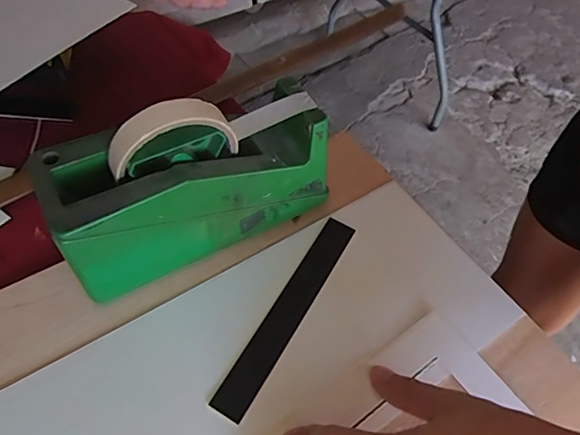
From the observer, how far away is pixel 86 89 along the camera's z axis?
1.571ft

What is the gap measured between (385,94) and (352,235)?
1.373 metres

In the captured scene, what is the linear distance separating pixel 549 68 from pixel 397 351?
1.864 meters

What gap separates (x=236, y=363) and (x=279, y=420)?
0.157 feet

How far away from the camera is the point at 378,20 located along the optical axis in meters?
0.587

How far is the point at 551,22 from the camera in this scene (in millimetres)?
2061

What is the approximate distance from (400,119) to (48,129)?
1.315 m

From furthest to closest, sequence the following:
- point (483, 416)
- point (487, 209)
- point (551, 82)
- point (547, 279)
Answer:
point (551, 82) > point (487, 209) > point (547, 279) > point (483, 416)

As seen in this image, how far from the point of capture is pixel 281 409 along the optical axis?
312mm

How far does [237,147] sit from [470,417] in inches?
8.74

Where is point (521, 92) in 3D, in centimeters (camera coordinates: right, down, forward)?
(85.0, -45.9, 173.4)

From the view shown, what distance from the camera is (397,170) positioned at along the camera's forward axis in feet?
4.733

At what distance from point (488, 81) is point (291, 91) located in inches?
64.34

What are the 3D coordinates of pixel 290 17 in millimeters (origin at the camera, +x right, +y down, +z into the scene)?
(2, -774, 1834)

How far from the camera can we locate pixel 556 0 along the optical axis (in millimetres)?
2168

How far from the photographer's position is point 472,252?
50.39 inches

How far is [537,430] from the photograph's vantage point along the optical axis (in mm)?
242

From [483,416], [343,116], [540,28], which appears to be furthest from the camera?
[540,28]

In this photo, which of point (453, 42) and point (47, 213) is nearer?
point (47, 213)

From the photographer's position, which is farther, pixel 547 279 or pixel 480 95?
pixel 480 95

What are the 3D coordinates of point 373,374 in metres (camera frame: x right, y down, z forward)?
(0.057, 0.106, 0.321)

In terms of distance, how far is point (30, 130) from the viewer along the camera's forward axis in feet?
1.460

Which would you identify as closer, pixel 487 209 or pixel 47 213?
pixel 47 213
